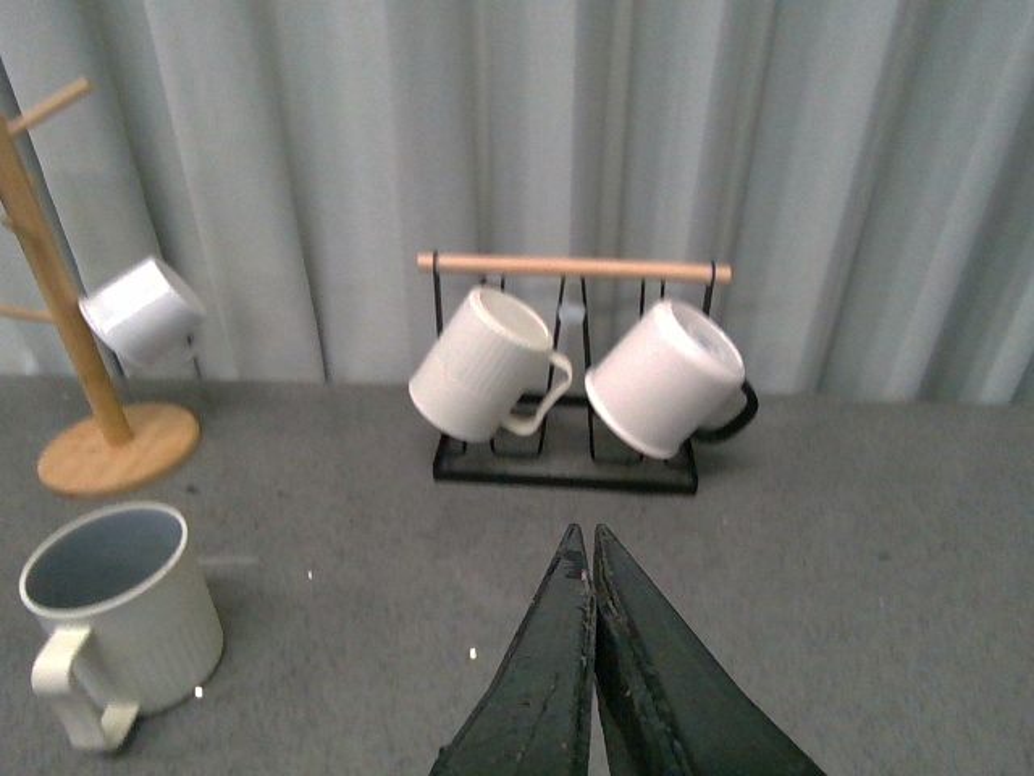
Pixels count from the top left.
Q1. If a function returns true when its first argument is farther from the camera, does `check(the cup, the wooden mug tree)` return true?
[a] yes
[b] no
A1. b

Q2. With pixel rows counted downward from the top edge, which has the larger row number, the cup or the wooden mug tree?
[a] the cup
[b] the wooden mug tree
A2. a

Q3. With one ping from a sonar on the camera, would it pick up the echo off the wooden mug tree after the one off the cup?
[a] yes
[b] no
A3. a

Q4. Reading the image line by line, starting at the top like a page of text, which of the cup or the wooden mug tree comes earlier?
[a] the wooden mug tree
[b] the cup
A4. a

